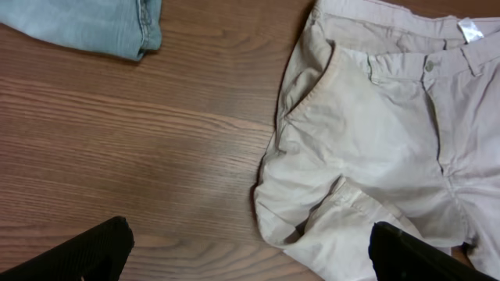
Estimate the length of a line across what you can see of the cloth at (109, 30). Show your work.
Physical size ≈ 15.8 cm
Edge pixels: (18, 30), (159, 30)
Apparent size = 159 - 18 = 141 px
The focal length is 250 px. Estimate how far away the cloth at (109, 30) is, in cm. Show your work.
Depth = focal length * physical size / apparent size = 250 * 15.8 / 141 = 28.0 cm
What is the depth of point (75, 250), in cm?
6.7
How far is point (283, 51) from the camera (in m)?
0.37
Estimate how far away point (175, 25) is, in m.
0.35
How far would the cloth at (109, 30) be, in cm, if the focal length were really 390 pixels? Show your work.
Depth = focal length * physical size / apparent size = 390 * 15.8 / 141 = 43.7 cm
